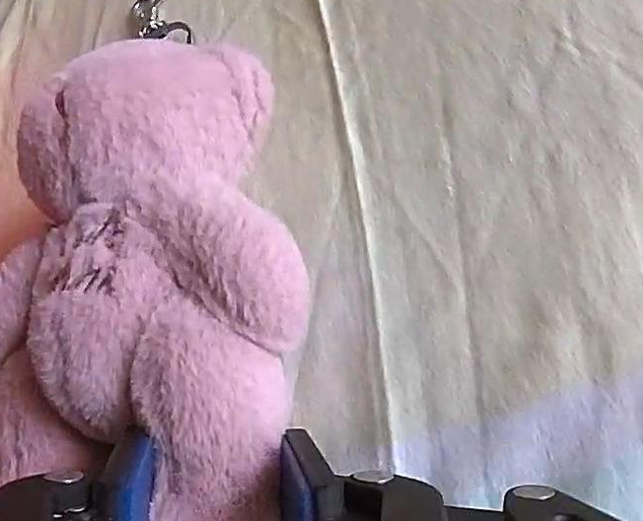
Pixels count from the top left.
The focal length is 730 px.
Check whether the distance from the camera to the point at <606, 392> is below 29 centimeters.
Yep
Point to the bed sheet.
<609, 68>
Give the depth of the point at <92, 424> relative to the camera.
14.5 centimeters
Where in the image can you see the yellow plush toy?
The camera can't see the yellow plush toy from here.
